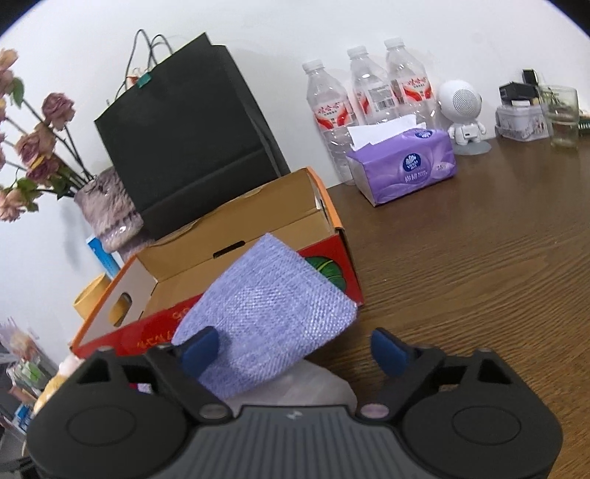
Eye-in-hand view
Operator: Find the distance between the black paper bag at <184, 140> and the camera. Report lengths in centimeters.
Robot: 34.7 centimeters
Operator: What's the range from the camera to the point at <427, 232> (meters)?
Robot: 0.254 meters
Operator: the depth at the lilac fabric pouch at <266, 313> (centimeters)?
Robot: 14.7 centimeters
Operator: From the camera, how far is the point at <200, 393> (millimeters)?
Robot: 62 millimeters
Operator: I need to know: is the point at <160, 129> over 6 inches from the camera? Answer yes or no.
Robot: Yes
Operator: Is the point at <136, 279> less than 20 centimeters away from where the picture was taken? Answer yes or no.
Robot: No
